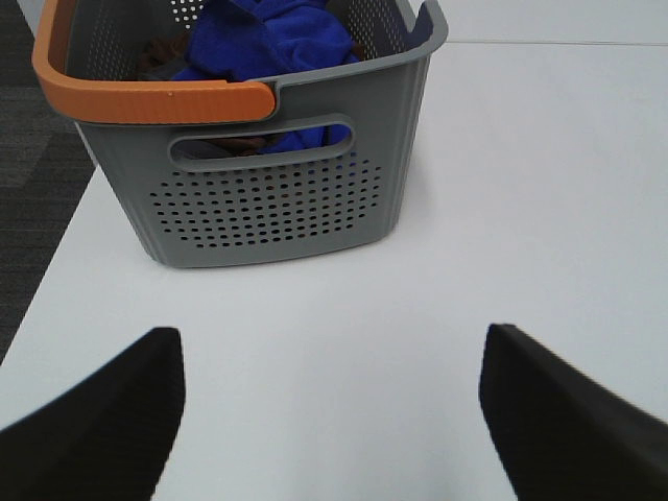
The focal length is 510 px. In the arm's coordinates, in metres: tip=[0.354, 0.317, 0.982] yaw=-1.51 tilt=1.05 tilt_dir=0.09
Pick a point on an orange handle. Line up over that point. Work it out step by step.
Orange handle: pixel (147, 99)
Spot straight below the gripper: below the picture
Gap right in the picture ≈ -0.106 m
Gap up in the picture ≈ 0.190 m
Picture right, in the arm's axes = (cos(yaw), sin(yaw)) = (cos(-1.51), sin(-1.51)) = (0.061, -0.998)
Picture up, in the arm's axes = (-sin(yaw), cos(yaw)) = (0.998, 0.061)
Move = gap right · picture right + gap up · picture up = -0.106 · (0.061, -0.998) + 0.190 · (0.998, 0.061) = (0.183, 0.117) m
New position = tip + move = (0.354, 0.317) + (0.183, 0.117) = (0.537, 0.434) m
Distance to move = √(0.183² + 0.117²) = 0.217 m
Lined up before the move (within 0.02 m)? 0.217 ≥ 0.02, so no
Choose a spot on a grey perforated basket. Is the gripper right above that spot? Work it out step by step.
Grey perforated basket: pixel (272, 199)
Spot straight below the gripper: below the picture
Gap right in the picture ≈ -0.047 m
Gap up in the picture ≈ 0.206 m
Picture right, in the arm's axes = (cos(yaw), sin(yaw)) = (cos(-1.51), sin(-1.51)) = (0.061, -0.998)
Picture up, in the arm's axes = (-sin(yaw), cos(yaw)) = (0.998, 0.061)
Move = gap right · picture right + gap up · picture up = -0.047 · (0.061, -0.998) + 0.206 · (0.998, 0.061) = (0.203, 0.059) m
New position = tip + move = (0.354, 0.317) + (0.203, 0.059) = (0.557, 0.376) m
Distance to move = √(0.203² + 0.059²) = 0.211 m
Lined up (within 0.02 m)? 0.211 ≥ 0.02, so no
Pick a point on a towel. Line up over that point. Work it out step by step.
Towel: pixel (273, 43)
Spot straight below the gripper: below the picture
Gap right in the picture ≈ -0.055 m
Gap up in the picture ≈ 0.374 m
Picture right, in the arm's axes = (cos(yaw), sin(yaw)) = (cos(-1.51), sin(-1.51)) = (0.061, -0.998)
Picture up, in the arm's axes = (-sin(yaw), cos(yaw)) = (0.998, 0.061)
Move = gap right · picture right + gap up · picture up = -0.055 · (0.061, -0.998) + 0.374 · (0.998, 0.061) = (0.370, 0.078) m
New position = tip + move = (0.354, 0.317) + (0.370, 0.078) = (0.724, 0.395) m
Distance to move = √(0.370² + 0.078²) = 0.378 m
Lined up before the move (within 0.02 m)? 0.378 ≥ 0.02, so no
